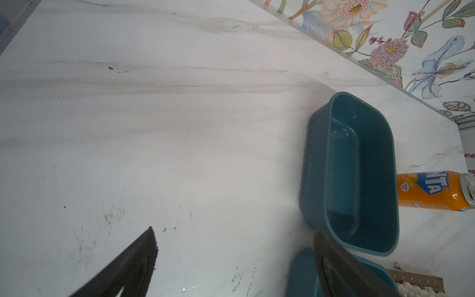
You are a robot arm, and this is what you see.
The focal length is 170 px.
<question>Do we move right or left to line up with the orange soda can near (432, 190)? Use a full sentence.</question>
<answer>In the photo, the orange soda can near (432, 190) is found to the right of the gripper.</answer>
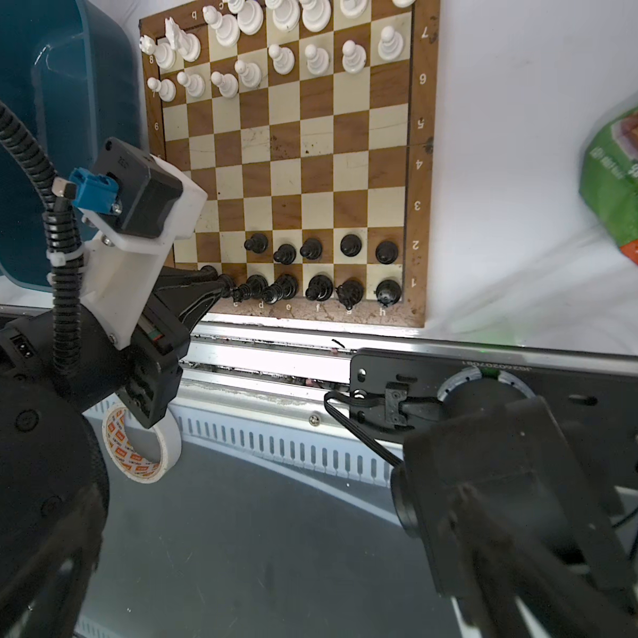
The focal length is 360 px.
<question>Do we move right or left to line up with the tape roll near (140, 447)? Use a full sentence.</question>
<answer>In the photo, the tape roll near (140, 447) is found to the left of the gripper.</answer>
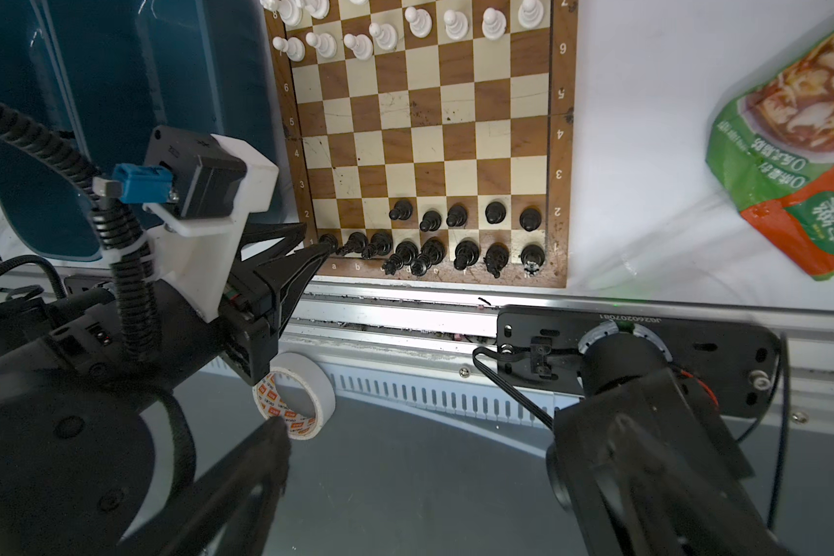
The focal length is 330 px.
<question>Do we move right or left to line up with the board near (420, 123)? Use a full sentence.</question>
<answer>In the photo, the board near (420, 123) is found to the left of the gripper.</answer>
